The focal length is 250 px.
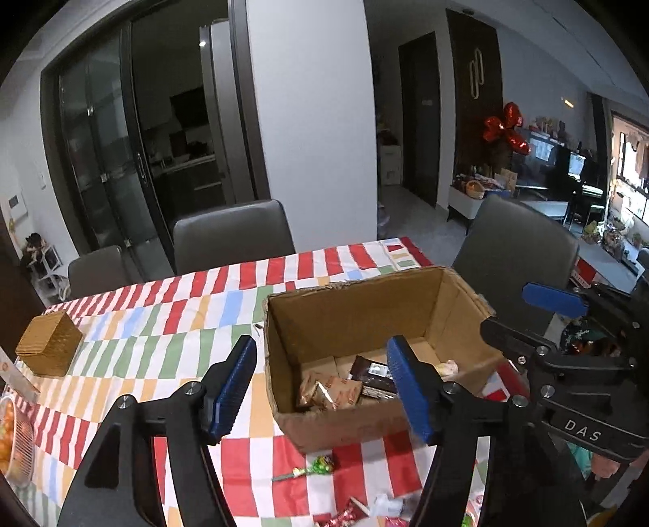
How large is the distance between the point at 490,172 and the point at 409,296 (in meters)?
2.52

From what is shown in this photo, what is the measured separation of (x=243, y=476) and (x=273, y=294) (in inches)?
9.42

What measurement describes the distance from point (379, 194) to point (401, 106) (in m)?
1.31

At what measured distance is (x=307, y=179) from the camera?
1.24m

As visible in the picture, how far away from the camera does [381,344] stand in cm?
36.3

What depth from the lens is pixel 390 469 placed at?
224 mm

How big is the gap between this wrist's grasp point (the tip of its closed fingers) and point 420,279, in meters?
0.21

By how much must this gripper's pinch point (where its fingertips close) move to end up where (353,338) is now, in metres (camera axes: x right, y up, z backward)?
(0.045, -0.052, -0.208)

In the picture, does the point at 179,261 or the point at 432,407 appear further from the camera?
the point at 179,261

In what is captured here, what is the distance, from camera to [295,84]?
3.067 feet

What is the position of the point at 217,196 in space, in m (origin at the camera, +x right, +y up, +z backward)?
(-1.392, 1.055, -3.011)

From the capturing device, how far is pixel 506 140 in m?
1.66

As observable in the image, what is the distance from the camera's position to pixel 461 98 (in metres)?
1.57

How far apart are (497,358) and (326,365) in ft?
0.77

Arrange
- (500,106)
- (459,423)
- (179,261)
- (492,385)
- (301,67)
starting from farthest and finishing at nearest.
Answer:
1. (500,106)
2. (301,67)
3. (179,261)
4. (492,385)
5. (459,423)

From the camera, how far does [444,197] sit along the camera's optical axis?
2.33 metres

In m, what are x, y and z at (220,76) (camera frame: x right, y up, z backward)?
(-0.549, 1.085, -0.953)

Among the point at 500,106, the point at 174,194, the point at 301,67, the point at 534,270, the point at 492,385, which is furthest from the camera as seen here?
the point at 174,194

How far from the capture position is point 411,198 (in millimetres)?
2907

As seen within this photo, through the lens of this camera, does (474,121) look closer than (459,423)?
No

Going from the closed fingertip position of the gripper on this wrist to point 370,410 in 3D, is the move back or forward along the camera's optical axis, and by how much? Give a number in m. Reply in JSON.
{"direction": "forward", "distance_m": 0.042}

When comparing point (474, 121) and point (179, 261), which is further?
point (474, 121)

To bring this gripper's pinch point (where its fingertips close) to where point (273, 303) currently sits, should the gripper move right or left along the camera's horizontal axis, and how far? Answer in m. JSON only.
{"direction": "left", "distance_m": 0.053}

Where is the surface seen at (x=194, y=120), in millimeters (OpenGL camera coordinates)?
(-1677, 2062, -2519)

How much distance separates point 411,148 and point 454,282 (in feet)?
10.66

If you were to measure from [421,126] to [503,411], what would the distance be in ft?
10.53

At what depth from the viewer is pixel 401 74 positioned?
2307 mm
